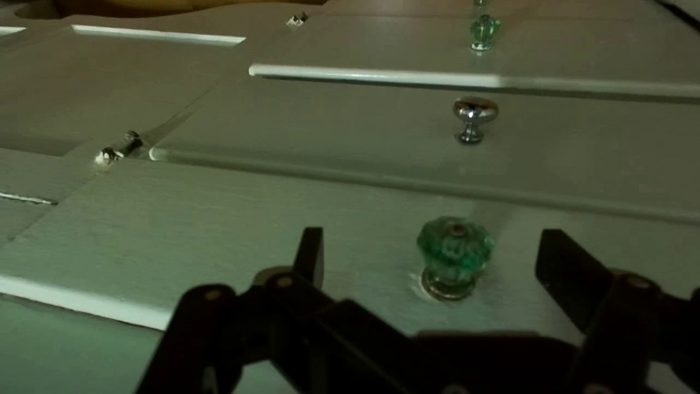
Prompt: depth of the spot at pixel (511,87) relative to the spot at pixel (35,166), how much more
Answer in inches.
Response: 2.1

Prompt: Camera-to-chrome knob @ (473,120) range (inches)?
Response: 10.6

Prompt: What's the depth to the spot at pixel (634,225) (inches)?
Response: 8.2

Prompt: How long would a straight line from the chrome knob @ (473,120) to the spot at pixel (501,257) be (inches)?
Response: 4.4

Prompt: nearer the camera? the spot at pixel (41,355) or the spot at pixel (486,338)
Response: spot at pixel (486,338)

Prompt: Please tell me the depth of the spot at pixel (52,119) as seen from the camera. Answer in inches.
Response: 14.5

